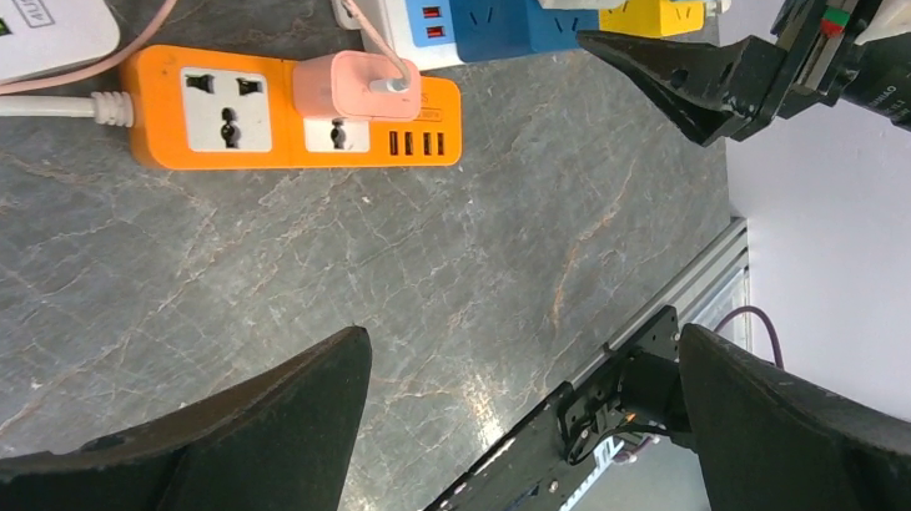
In this image, how far are the gripper's fingertips from the orange strip seen at <217, 106>? Round it.
roughly 7 inches
Is the gripper pointing at the pink charger seen at <356, 84> tightly enough, meaning within 1 inch? Answer yes or no.
no
Still short of the pink charger seen at <356, 84> after the jaws advance 10 inches straight ahead? Answer yes or no.
no
